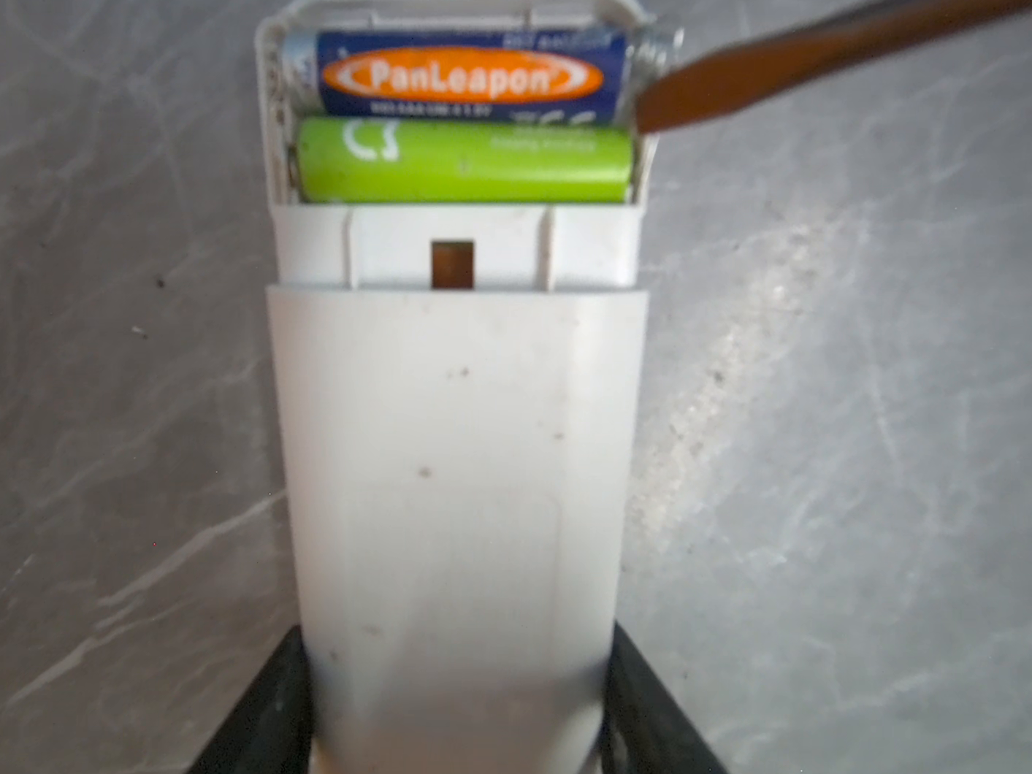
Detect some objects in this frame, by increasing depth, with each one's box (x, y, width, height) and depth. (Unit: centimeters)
1. blue and orange battery: [282, 26, 391, 100]; 6.1 cm
2. green battery: [297, 117, 336, 86]; 6.5 cm

